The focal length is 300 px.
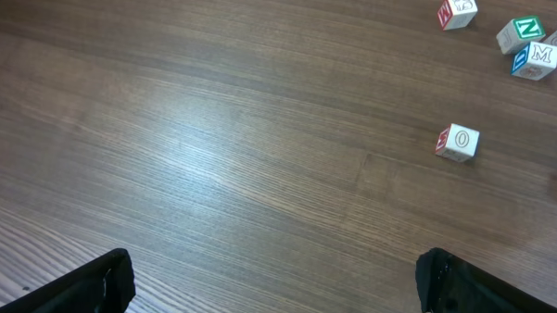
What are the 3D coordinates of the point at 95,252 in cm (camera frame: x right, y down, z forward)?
(-21.4, 11.3, 35.1)

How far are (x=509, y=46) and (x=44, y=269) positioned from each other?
632 mm

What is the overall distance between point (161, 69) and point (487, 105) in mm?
430

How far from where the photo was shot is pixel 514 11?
1.338 ft

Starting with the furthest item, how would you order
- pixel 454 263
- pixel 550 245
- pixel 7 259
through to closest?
1. pixel 7 259
2. pixel 550 245
3. pixel 454 263

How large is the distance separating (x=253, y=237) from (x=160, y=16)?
0.348 metres

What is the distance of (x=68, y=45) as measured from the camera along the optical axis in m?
0.439

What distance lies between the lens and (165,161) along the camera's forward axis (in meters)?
0.377

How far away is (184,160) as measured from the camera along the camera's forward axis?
0.376 m

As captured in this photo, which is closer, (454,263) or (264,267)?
(454,263)

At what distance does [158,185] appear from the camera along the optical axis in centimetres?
36.9

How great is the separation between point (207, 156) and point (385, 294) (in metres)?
0.258

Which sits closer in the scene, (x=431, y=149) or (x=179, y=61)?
(x=431, y=149)

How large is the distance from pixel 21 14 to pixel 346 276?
60.0 cm

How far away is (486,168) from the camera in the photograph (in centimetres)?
35.0

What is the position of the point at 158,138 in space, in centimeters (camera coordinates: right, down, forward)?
(-15.3, -2.3, 38.7)

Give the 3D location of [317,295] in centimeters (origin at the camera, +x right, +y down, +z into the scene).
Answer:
(4.2, 15.1, 32.3)

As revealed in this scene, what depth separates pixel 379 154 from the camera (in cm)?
36.3

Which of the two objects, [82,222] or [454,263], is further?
[82,222]

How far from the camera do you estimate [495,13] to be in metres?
0.409

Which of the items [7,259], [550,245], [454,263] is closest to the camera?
[454,263]

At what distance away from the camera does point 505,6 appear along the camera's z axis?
1.349ft

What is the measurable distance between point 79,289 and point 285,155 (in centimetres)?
30.6
